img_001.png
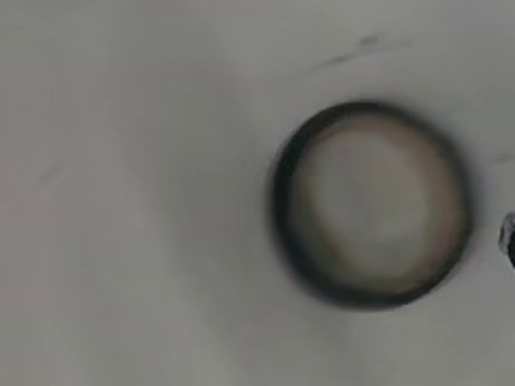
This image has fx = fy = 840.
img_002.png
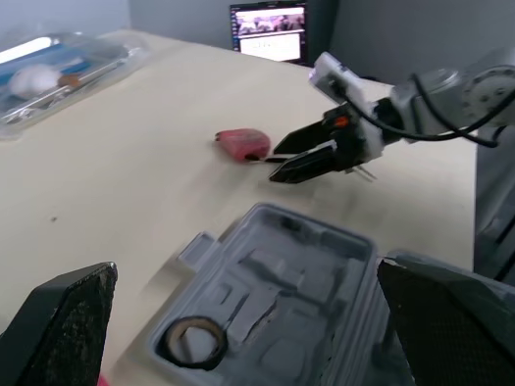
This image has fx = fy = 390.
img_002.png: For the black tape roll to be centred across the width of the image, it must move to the right.
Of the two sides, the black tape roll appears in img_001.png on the right.
